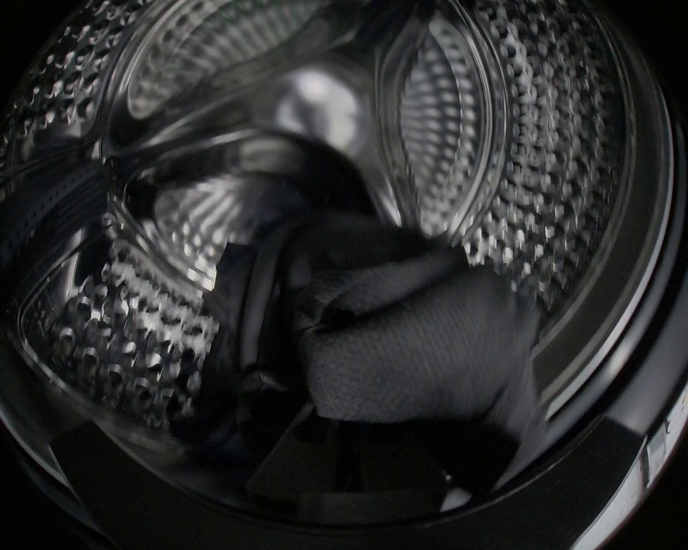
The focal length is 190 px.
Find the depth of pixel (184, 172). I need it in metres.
About 0.135 m.
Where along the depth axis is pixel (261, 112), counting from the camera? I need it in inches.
About 4.7 in.
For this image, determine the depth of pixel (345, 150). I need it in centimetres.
About 15.6 cm.
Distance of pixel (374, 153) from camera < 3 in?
Nope.
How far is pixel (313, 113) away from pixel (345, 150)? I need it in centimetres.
About 4.5 cm.
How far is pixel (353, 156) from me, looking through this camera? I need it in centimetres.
About 16.0 cm.
